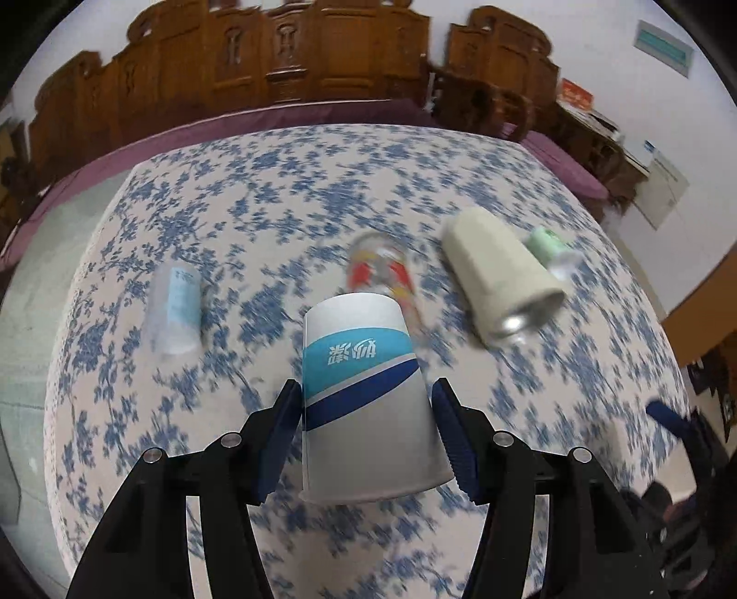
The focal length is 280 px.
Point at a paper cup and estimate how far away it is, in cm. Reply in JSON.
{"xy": [372, 439], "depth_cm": 9.5}
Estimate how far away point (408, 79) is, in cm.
91.0
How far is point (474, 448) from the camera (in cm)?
7.2
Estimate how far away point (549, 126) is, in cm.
109.4
